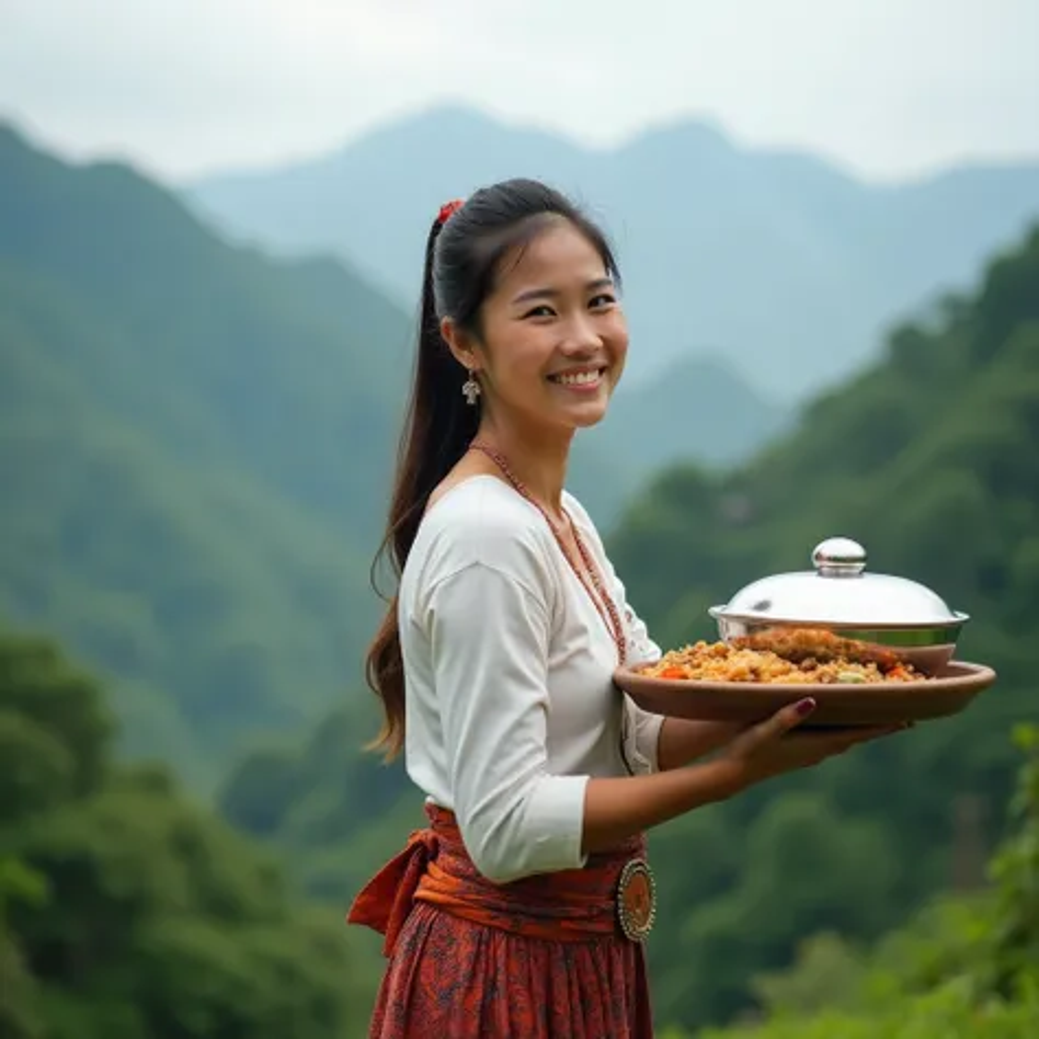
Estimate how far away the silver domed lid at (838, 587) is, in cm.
222.3
